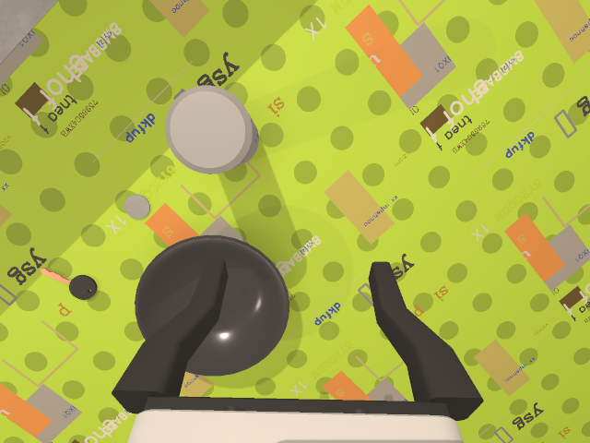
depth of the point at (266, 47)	32 cm.
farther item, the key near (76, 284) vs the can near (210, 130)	The key.
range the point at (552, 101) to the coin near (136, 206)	44 cm.
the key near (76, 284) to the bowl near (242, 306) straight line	18 cm.
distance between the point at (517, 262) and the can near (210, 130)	37 cm.
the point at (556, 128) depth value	35 cm.
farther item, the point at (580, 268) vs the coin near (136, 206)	The point at (580, 268).
